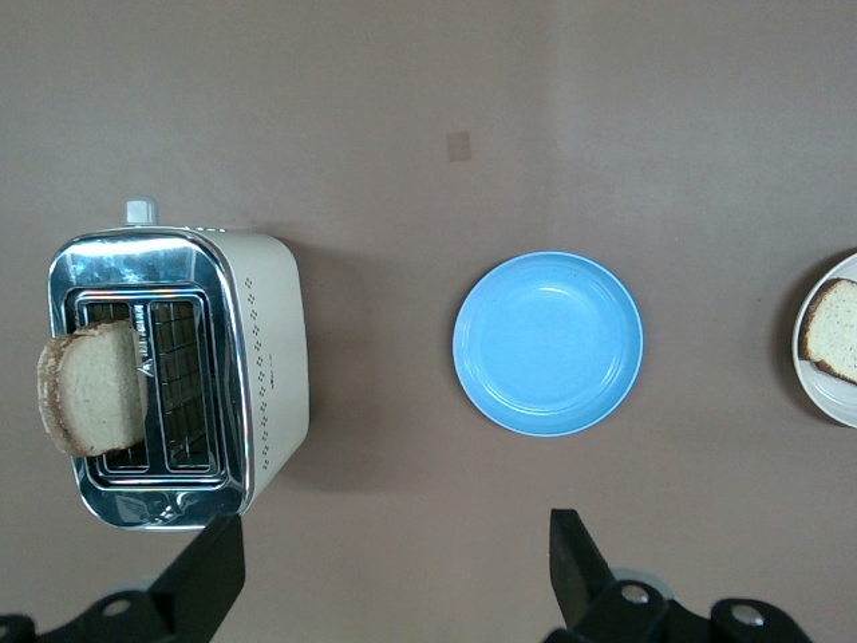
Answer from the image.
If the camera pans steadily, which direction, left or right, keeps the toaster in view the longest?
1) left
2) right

1

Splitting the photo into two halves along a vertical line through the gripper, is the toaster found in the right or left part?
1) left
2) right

1

